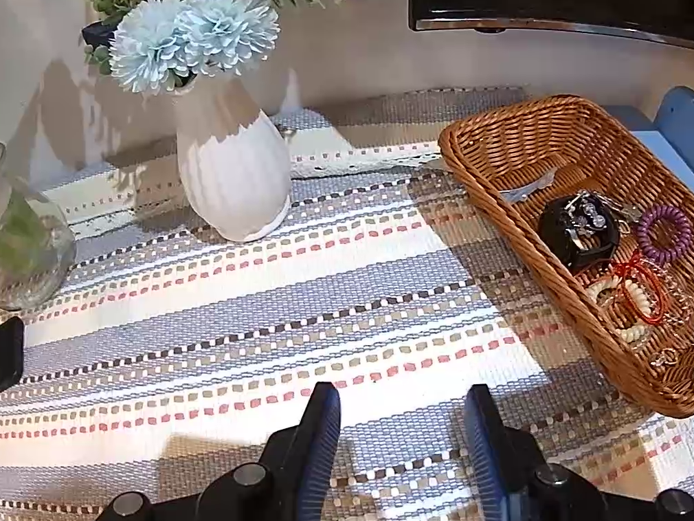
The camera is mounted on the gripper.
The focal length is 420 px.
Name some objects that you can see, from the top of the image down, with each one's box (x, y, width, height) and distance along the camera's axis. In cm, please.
1. white ceramic vase: [173, 76, 117, 166]; 28.3 cm
2. purple coil hair tie: [634, 204, 59, 63]; 31.9 cm
3. red string bracelet: [611, 250, 56, 75]; 29.4 cm

